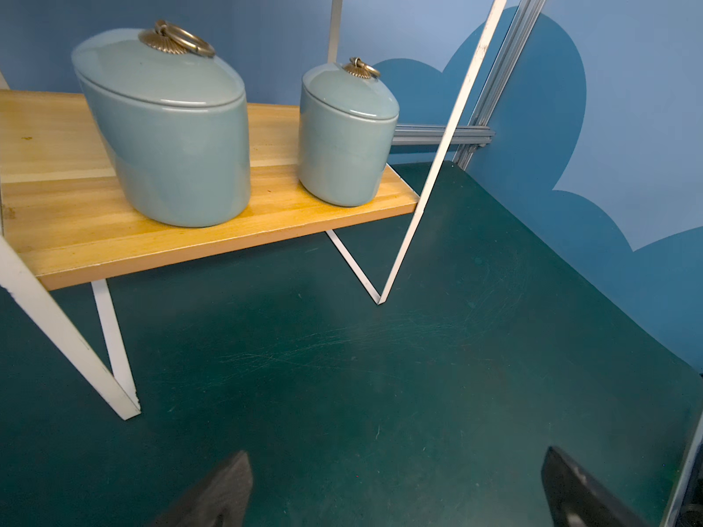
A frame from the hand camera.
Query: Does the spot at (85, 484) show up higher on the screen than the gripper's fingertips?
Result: no
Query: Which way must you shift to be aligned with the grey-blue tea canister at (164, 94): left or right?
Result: left
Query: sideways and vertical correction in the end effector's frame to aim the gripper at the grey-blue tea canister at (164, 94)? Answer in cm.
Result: 11.1 centimeters left and 10.1 centimeters up
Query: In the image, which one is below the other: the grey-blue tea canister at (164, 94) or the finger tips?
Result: the finger tips
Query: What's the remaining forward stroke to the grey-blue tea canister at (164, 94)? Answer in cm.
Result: 10.4 centimeters
